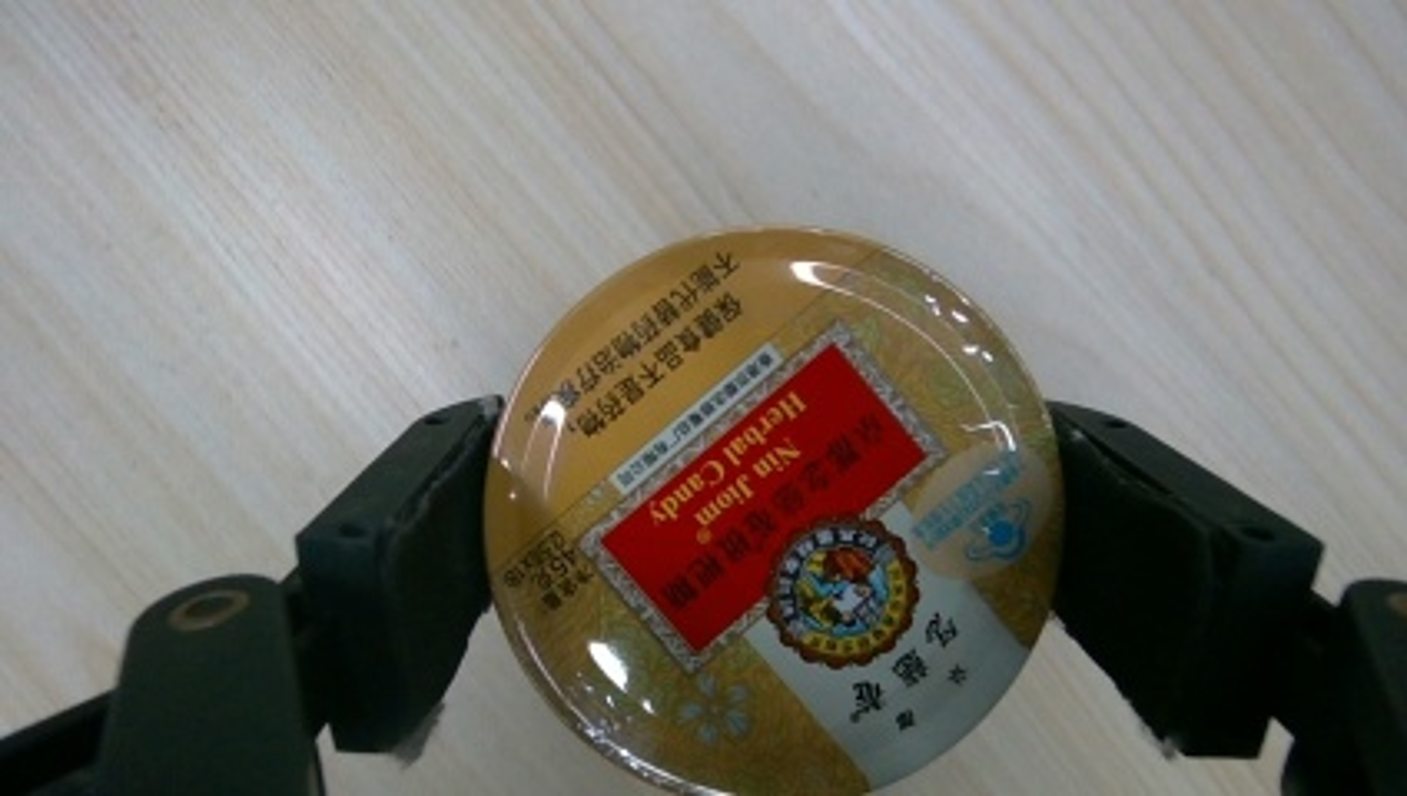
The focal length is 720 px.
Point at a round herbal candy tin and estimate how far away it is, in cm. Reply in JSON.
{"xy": [774, 495], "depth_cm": 7.6}
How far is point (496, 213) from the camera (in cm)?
14.8
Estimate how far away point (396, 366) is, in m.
0.148
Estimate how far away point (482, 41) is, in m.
0.147
